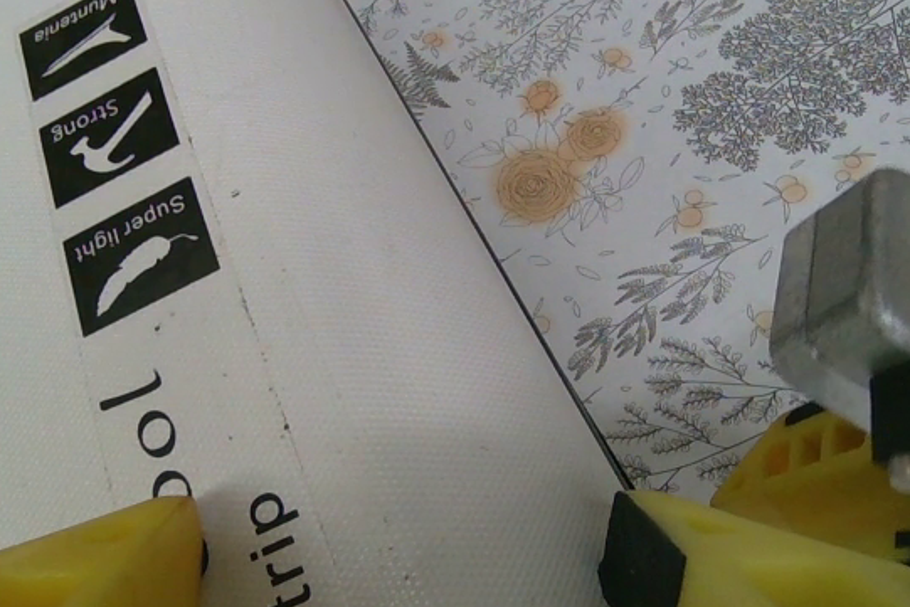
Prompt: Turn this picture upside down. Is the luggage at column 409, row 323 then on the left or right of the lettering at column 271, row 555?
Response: left

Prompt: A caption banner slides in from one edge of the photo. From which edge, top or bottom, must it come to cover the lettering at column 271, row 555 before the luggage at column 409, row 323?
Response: bottom

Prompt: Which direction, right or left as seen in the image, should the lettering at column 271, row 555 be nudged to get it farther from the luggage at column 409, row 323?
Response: left

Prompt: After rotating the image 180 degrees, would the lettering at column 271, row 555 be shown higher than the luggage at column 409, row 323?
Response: yes

